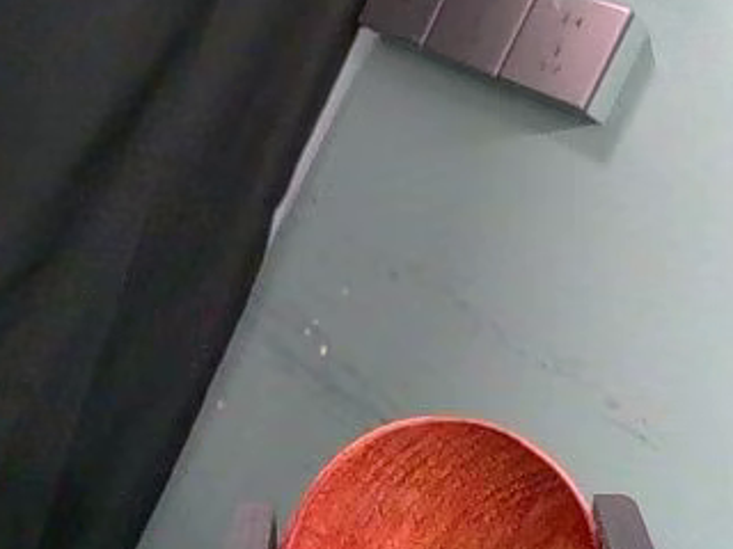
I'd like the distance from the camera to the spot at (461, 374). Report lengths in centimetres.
approx. 77.5 centimetres

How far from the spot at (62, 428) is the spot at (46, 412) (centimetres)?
approx. 2.4 centimetres

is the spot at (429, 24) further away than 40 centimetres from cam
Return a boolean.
true

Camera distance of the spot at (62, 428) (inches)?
approx. 36.4 inches

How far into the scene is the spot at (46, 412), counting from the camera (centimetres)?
approx. 91.6 centimetres

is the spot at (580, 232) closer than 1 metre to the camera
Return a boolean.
true

